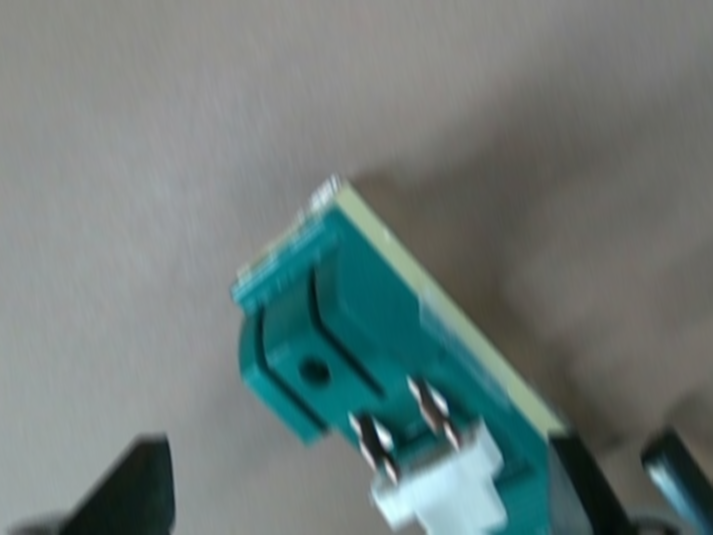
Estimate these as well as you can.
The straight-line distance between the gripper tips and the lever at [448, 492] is 3.0 centimeters.
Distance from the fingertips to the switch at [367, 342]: 2.8 centimeters.
